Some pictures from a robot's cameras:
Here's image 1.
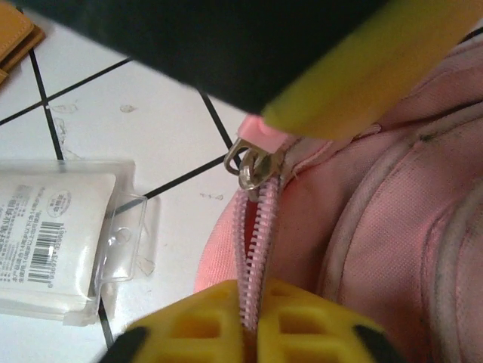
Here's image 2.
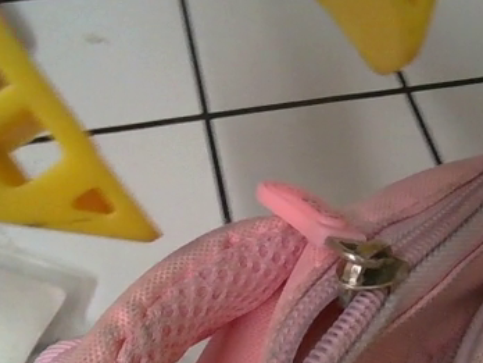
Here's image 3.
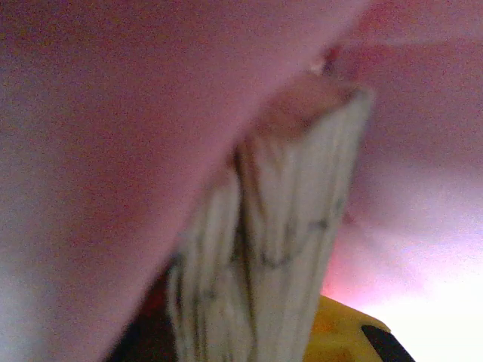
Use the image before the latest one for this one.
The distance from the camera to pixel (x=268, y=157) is 25.1 cm.
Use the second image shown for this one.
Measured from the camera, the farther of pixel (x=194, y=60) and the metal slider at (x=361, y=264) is pixel (x=194, y=60).
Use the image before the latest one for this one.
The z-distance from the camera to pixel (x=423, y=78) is 28.1 cm.
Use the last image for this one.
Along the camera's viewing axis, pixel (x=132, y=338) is 5.9 cm out.
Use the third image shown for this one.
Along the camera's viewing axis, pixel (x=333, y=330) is 6.1 cm out.
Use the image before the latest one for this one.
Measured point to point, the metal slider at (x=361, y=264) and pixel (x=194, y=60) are 21.6 cm apart.
